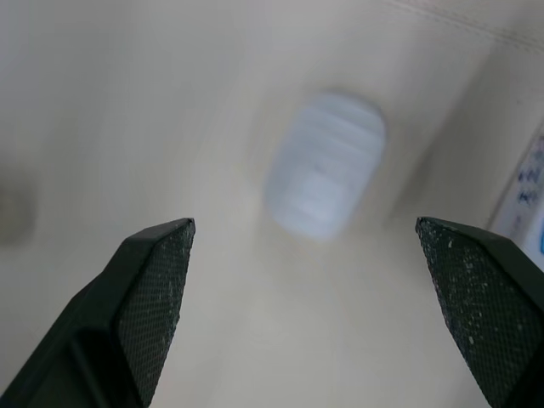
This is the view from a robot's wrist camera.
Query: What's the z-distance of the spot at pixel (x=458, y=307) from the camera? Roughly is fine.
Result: about 8 centimetres
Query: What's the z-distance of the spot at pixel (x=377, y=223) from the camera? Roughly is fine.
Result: about 13 centimetres
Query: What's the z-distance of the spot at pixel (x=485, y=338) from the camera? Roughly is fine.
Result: about 7 centimetres
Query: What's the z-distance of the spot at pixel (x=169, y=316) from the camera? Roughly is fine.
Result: about 8 centimetres
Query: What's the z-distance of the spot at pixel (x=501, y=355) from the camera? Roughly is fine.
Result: about 6 centimetres
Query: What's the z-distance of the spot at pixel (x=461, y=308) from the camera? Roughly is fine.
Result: about 8 centimetres
